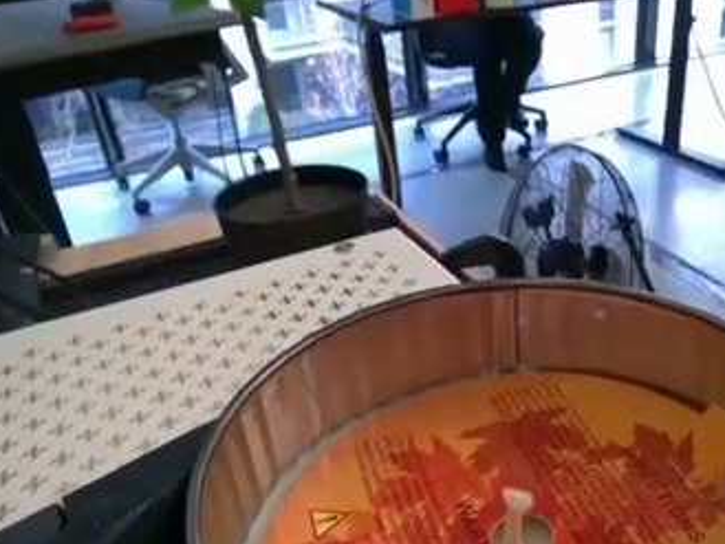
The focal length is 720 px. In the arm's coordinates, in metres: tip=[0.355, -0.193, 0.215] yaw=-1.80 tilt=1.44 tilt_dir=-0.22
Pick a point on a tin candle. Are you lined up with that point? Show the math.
Tin candle: pixel (521, 523)
Going straight down, the gripper lands at: (526, 438)
Gap right in the image: about -0.003 m
Gap up in the image: about -0.015 m
Image right, in the arm's axes = (cos(yaw), sin(yaw)) = (cos(-1.80), sin(-1.80)) = (-0.227, -0.974)
Image up, in the arm's axes = (-sin(yaw), cos(yaw)) = (0.974, -0.227)
Move = gap right * image right + gap up * image up = -0.003 * (-0.227, -0.974) + (-0.015) * (0.974, -0.227) = (-0.014, 0.006) m
New position = tip + move = (0.355, -0.193) + (-0.014, 0.006) = (0.341, -0.187) m
Length of the move = sqrt((-0.014)^2 + 0.006^2) = 0.015 m
Lined up (within 0.02 m)? 0.015 < 0.02, so yes
